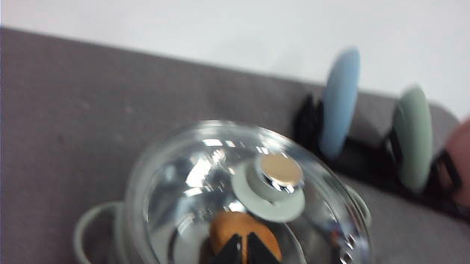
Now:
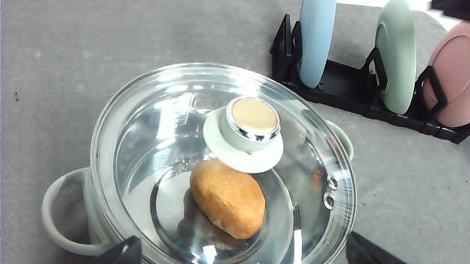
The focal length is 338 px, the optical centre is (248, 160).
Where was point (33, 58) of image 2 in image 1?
[82, 109]
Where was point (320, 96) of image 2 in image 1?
[338, 166]
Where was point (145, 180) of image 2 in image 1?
[167, 223]
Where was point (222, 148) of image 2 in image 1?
[247, 196]
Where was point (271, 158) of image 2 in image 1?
[292, 210]
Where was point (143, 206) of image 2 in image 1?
[162, 248]
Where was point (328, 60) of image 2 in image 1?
[347, 137]
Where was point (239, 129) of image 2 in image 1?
[266, 178]
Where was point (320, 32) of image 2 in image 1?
[340, 108]
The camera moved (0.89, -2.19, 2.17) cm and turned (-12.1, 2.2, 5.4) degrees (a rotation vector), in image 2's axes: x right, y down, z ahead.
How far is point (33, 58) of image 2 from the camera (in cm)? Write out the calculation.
Same point in image 1: (82, 109)
Lens distortion: small
Without the rotation = (82, 109) rotated by (12.1, -2.2, -5.4) degrees = (48, 49)
Shift in x = 48 - 33 = 15 px
Pixels from centre = 48 - 248 = -200 px
Depth = (focal length · move right - pixels from centre · move ahead) / shift = (338 · 0.89 - (-200) · 2.17) / 15 = (300.82 - (-434)) / 15 = 734.82 / 15 = 49.0 cm
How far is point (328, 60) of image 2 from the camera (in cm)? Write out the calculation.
Same point in image 1: (347, 137)
Lens distortion: small
Without the rotation = (347, 137) rotated by (12.1, -2.2, -5.4) degrees = (331, 55)
Shift in y = 55 - 60 = -5 px, too small to triangulate
Estimated depth ≈ 68.2 cm
